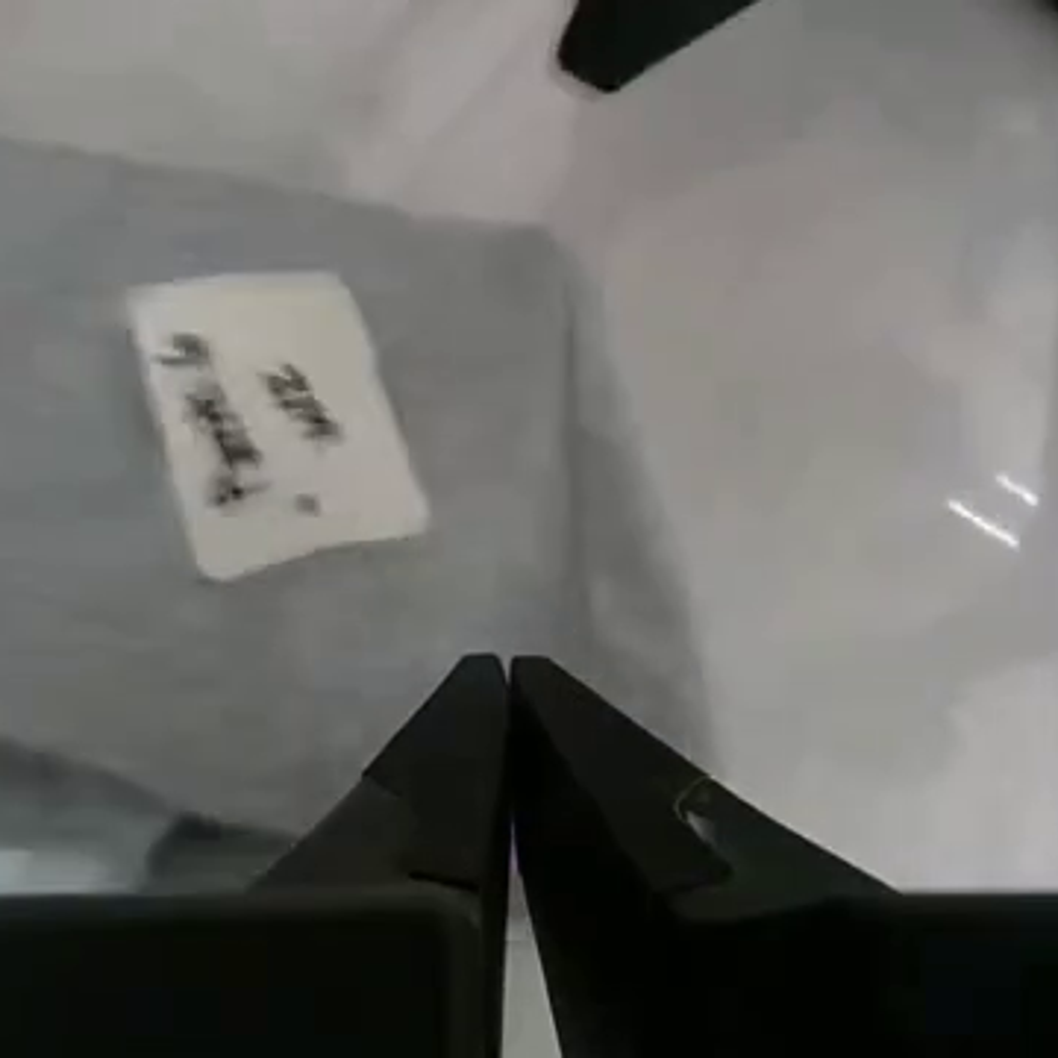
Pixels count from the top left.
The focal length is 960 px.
If a marble started at the grey cloth at 27,630 and rolled straight toward the left edge of the photo, would it cross the photo's centre line?
(1) yes
(2) no
=> (2)
If the image were cropped to keep only x < width / 2, would the part of the grey cloth at 27,630 be cut out?
(1) yes
(2) no
=> (2)
